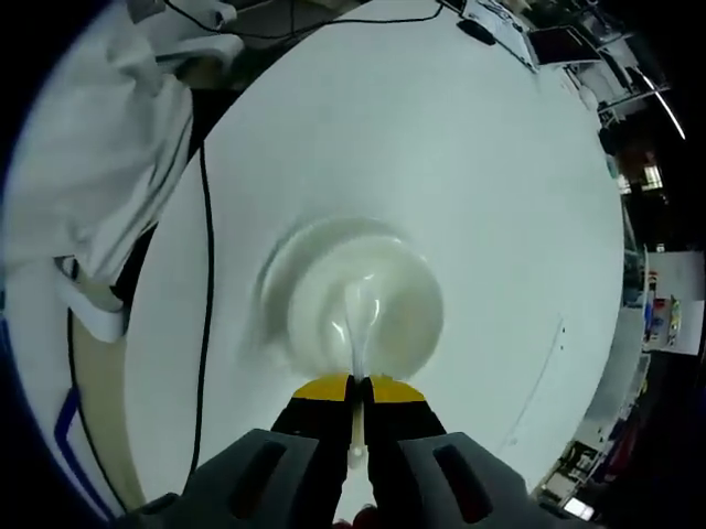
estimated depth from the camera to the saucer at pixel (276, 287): 16.7 cm
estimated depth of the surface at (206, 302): 17.1 cm
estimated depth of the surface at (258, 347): 18.1 cm
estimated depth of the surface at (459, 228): 22.9 cm
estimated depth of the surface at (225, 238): 17.6 cm
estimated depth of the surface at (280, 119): 18.7 cm
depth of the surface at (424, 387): 21.8 cm
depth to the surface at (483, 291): 23.6 cm
